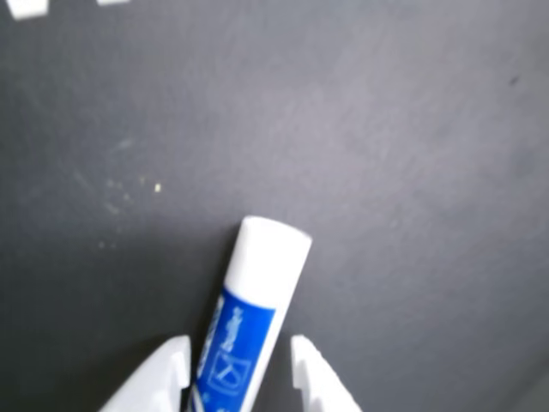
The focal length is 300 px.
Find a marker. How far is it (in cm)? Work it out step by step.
Position in the image: (271, 249)
Opposite edges: (214, 310), (279, 330)
Size in the image = sqrt((279 - 214)^2 + (330 - 310)^2) = 68 px
Actual size: about 1.8 cm
Distance from the camera = focal length * actual size / size in the image = 300 * 1.8 / 68 = 7.9 cm
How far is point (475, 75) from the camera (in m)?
0.083
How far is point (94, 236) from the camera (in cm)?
8.3
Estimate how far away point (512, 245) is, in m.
0.093
